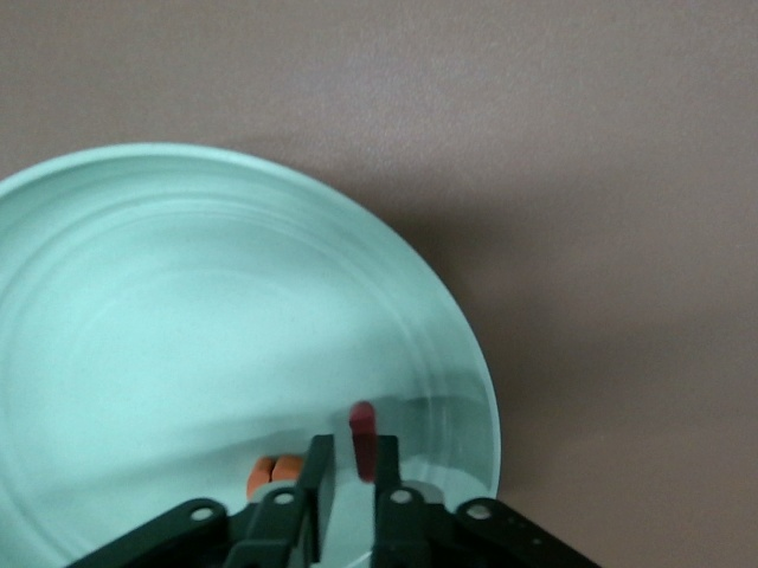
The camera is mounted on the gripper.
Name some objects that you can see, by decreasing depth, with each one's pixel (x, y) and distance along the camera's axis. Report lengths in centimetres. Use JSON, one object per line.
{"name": "orange object", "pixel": [261, 472], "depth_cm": 16.2}
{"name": "orange object", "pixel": [287, 468], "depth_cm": 16.0}
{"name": "light green plate", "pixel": [173, 317], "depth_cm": 15.3}

